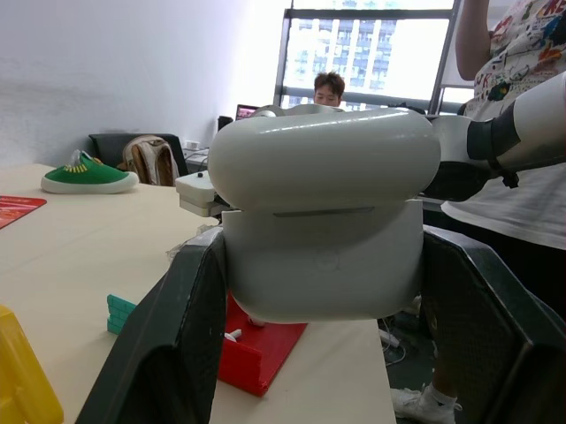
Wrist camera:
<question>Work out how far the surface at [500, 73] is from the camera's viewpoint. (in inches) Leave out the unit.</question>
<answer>31.6</answer>
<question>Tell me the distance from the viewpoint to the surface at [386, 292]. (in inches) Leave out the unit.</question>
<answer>3.4</answer>
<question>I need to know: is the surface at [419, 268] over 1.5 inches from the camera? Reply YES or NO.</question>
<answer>YES</answer>
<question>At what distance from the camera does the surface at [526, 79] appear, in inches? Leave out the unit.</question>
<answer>29.4</answer>
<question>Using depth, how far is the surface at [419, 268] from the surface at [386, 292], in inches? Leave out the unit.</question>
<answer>0.5</answer>
